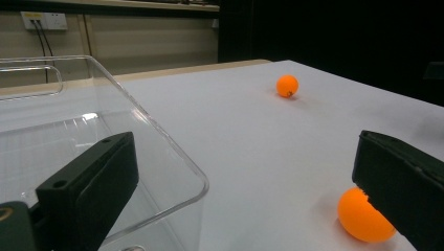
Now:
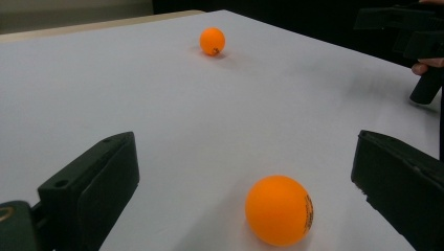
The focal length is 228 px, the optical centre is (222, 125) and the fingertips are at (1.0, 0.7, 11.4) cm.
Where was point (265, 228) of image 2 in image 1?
[355, 226]
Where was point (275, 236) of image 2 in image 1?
[364, 233]
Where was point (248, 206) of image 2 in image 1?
[340, 209]
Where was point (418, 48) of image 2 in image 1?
out of view
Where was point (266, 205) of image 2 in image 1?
[356, 208]
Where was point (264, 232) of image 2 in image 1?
[355, 229]
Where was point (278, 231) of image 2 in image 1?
[366, 229]
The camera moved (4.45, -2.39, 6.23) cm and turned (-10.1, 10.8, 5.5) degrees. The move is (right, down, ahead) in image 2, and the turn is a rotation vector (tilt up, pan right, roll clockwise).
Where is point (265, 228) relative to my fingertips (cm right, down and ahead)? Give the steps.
In image 1: (355, 226)
Lens distortion: small
Corrected for the turn = (355, 226) rotated by (10.1, -10.8, -5.5) degrees = (303, 165)
Shift in y = 165 - 228 = -63 px
Pixels from centre = 165 - 125 = 40 px
Depth = (focal length · move down - pixels from centre · move ahead) / shift = (228 · (-2.39) - 40 · 6.23) / (-63) = (-544.92 - 249.2) / (-63) = -794.12 / (-63) = 12.6 cm
Right of the camera = (x - centre x) · depth / focal length = (265 - 222) · 12.6 / 228 = 2.4 cm
Down from the camera = (y - centre y) · depth / focal length = (228 - 125) · 12.6 / 228 = 5.7 cm
From the fingertips = (right, down, depth) - fingertips = (2.4, 5.7, 12.6) - (1.0, 0.7, 11.4) = (1.4, 5.0, 1.2) cm
Would the fingertips close on that exact spot? no
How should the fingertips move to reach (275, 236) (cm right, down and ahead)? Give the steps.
In image 1: (364, 233)
Lens distortion: small
Corrected for the turn = (364, 233) rotated by (10.1, -10.8, -5.5) degrees = (310, 170)
Shift in y = 170 - 236 = -66 px
Pixels from centre = 170 - 125 = 45 px
Depth = (focal length · move down - pixels from centre · move ahead) / shift = (228 · (-2.39) - 45 · 6.23) / (-66) = (-544.92 - 280.35) / (-66) = -825.27 / (-66) = 12.5 cm
Right of the camera = (x - centre x) · depth / focal length = (275 - 222) · 12.5 / 228 = 2.9 cm
Down from the camera = (y - centre y) · depth / focal length = (236 - 125) · 12.5 / 228 = 6.1 cm
From the fingertips = (right, down, depth) - fingertips = (2.9, 6.1, 12.5) - (1.0, 0.7, 11.4) = (1.9, 5.4, 1.1) cm
Would the fingertips close on that exact spot? no
